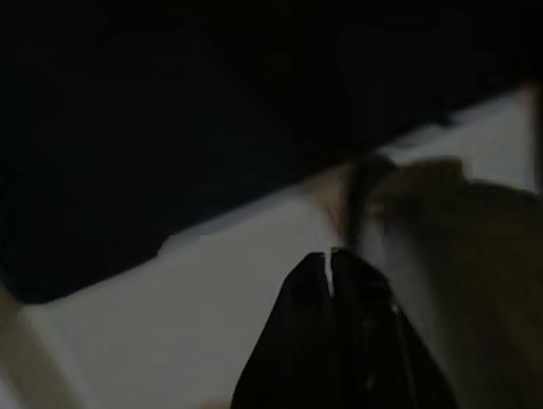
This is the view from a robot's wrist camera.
The surface at (x=532, y=155) has a depth from the camera of 60.2 cm.
The z-distance from the camera to the surface at (x=257, y=184) is 58.8 cm.
Between the surface at (x=113, y=292) and the surface at (x=295, y=333), the one more in the foreground is the surface at (x=295, y=333).
